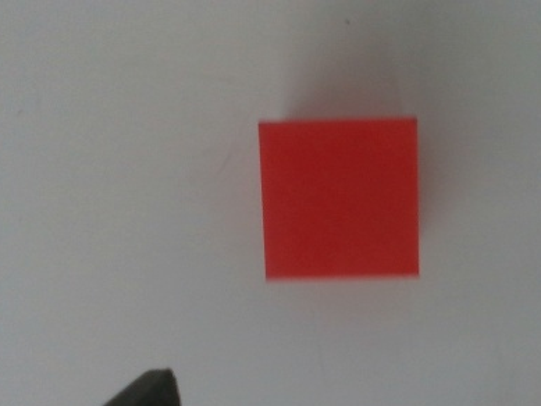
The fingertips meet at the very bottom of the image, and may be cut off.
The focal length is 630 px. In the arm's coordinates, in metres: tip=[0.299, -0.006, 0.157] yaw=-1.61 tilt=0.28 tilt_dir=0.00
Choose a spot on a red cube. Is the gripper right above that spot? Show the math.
Red cube: at (341, 198)
Where the gripper would land: (377, 291)
Error right in the image ~ -0.009 m
Error up in the image ~ 0.038 m
Image right, in the arm's axes = (cos(yaw), sin(yaw)) = (cos(-1.61), sin(-1.61)) = (-0.039, -0.999)
Image up, in the arm's axes = (-sin(yaw), cos(yaw)) = (0.999, -0.039)
Move = error right * image right + error up * image up = -0.009 * (-0.039, -0.999) + 0.038 * (0.999, -0.039) = (0.038, 0.008) m
New position = tip + move = (0.299, -0.006) + (0.038, 0.008) = (0.337, 0.002) m
Length of the move = sqrt(0.038**2 + 0.008**2) = 0.039 m
Lined up (within 0.02 m)? 0.039 >= 0.02, so no
